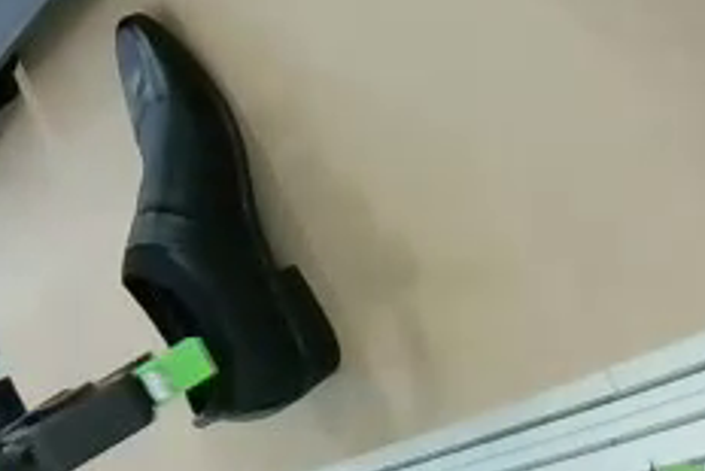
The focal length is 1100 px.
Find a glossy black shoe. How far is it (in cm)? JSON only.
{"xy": [199, 265], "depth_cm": 65.2}
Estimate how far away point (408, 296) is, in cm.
63.8
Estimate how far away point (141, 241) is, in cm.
66.8
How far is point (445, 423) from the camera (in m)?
0.649
